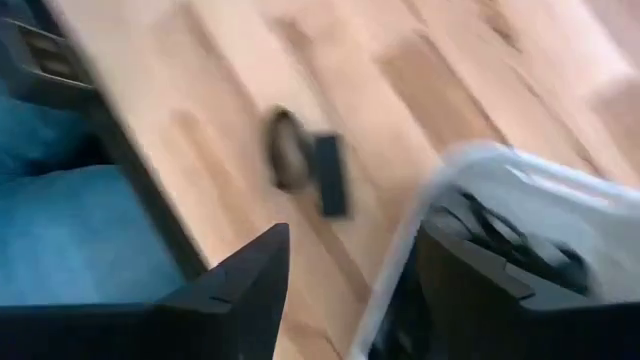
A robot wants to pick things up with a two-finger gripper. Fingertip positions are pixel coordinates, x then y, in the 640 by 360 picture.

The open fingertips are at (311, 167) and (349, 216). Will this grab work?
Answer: No

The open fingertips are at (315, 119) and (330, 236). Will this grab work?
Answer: Yes

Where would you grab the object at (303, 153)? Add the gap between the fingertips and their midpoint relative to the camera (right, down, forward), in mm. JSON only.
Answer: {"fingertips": [[290, 182], [362, 172]], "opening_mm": 51, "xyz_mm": [1, -2, 228]}

